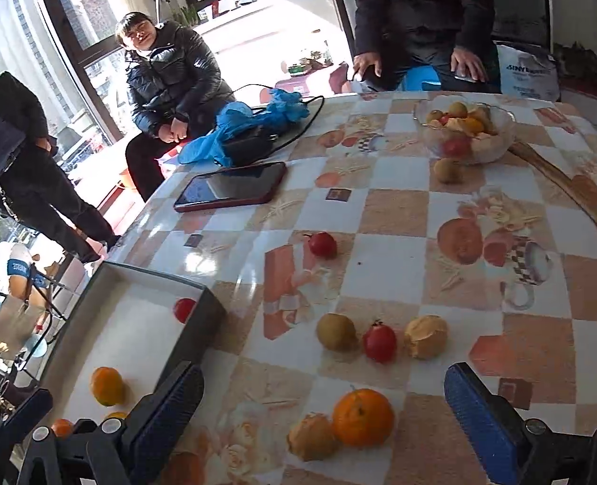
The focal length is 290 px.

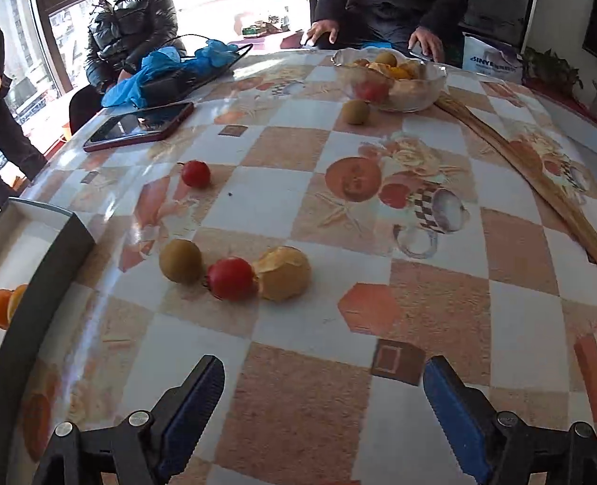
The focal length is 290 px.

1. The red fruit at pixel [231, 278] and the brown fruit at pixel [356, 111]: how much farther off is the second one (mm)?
99
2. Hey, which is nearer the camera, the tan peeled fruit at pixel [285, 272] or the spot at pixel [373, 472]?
spot at pixel [373, 472]
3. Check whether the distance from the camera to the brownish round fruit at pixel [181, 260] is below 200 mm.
yes
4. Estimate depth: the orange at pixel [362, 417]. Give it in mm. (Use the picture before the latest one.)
131
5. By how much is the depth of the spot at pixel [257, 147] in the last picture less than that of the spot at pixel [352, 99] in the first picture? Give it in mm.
245
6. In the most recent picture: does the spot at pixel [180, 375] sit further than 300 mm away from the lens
no
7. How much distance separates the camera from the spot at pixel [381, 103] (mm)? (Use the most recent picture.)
254
